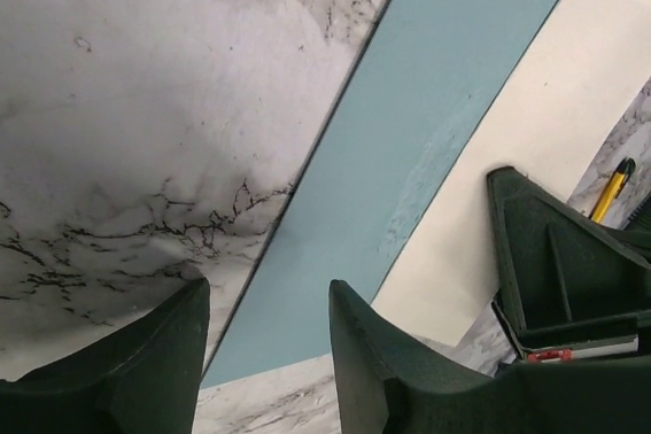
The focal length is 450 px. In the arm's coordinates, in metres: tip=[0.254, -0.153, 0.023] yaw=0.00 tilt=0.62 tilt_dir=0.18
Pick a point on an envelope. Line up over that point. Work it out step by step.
Envelope: at (432, 146)
Going straight down, the gripper lands at: (244, 262)
Error right in the picture ≈ 0.088 m
Error up in the picture ≈ 0.016 m
Picture right, in the arm's axes = (cos(yaw), sin(yaw)) = (cos(0.00), sin(0.00)) = (1.000, 0.000)
Picture up, in the arm's axes = (-sin(yaw), cos(yaw)) = (0.000, 1.000)
Move = error right × picture right + error up × picture up = 0.088 × (1.000, 0.000) + 0.016 × (0.000, 1.000) = (0.088, 0.016) m
Goal = tip + move = (0.254, -0.153) + (0.088, 0.016) = (0.342, -0.137) m
Distance to move = √(0.088² + 0.016²) = 0.089 m
Lined up before the move (within 0.02 m)? 0.089 ≥ 0.02, so no
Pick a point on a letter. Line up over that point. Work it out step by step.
Letter: at (537, 146)
Going straight down, the gripper lands at: (244, 262)
Error right in the picture ≈ 0.151 m
Error up in the picture ≈ 0.000 m
Picture right, in the arm's axes = (cos(yaw), sin(yaw)) = (cos(0.00), sin(0.00)) = (1.000, 0.000)
Picture up, in the arm's axes = (-sin(yaw), cos(yaw)) = (0.000, 1.000)
Move = error right × picture right + error up × picture up = 0.151 × (1.000, 0.000) + 0.000 × (0.000, 1.000) = (0.151, 0.000) m
Goal = tip + move = (0.254, -0.153) + (0.151, 0.000) = (0.405, -0.153) m
Distance to move = √(0.151² + 0.000²) = 0.151 m
Lined up before the move (within 0.02 m)? 0.151 ≥ 0.02, so no
